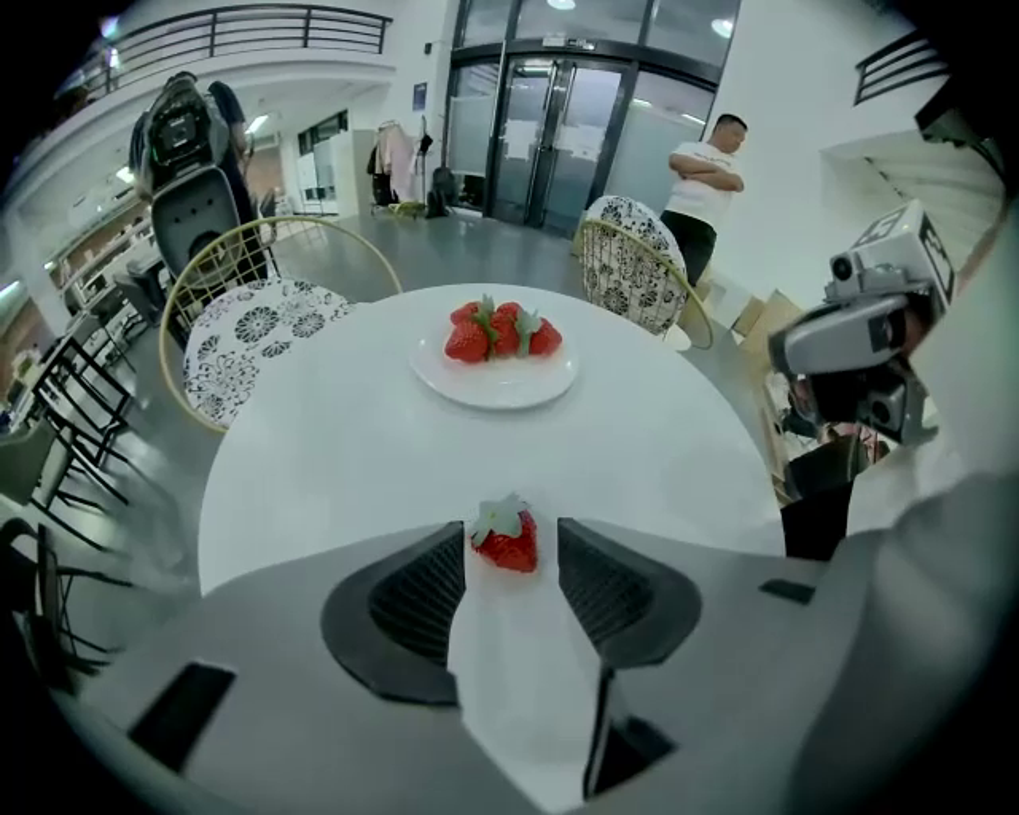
Do you know how wide the red strawberry at (468, 341) is? [mm] Tell me briefly. Answer: Somewhere near 32 millimetres.
